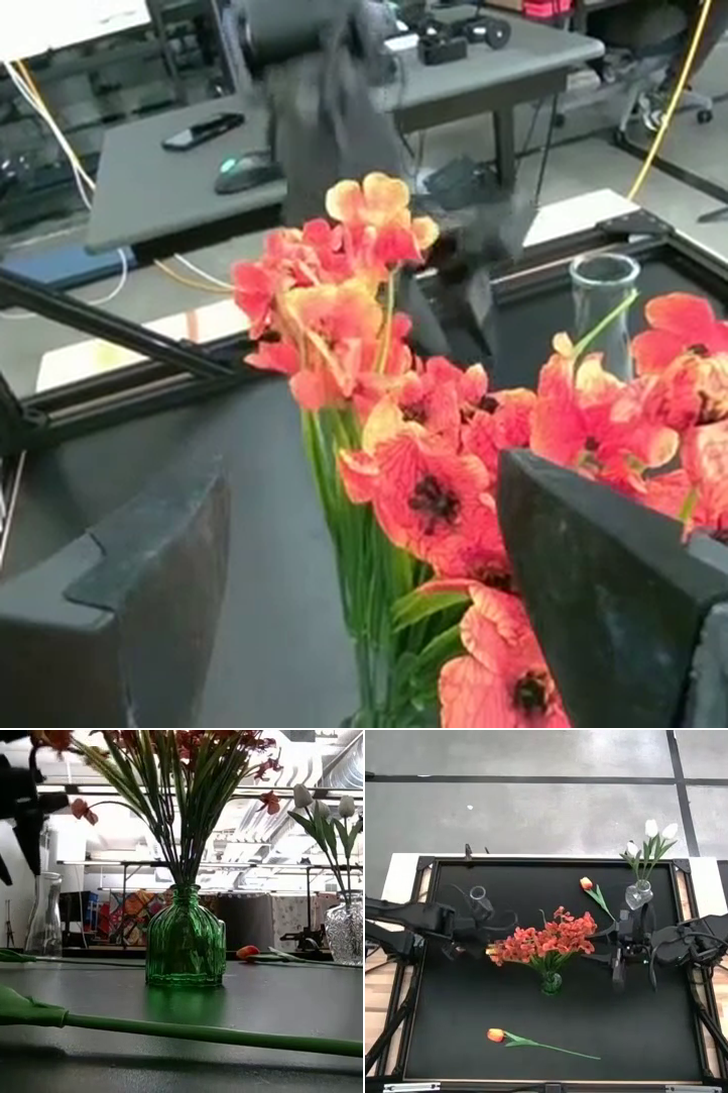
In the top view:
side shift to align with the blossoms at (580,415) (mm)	right by 52
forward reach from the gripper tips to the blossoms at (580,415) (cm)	4.6
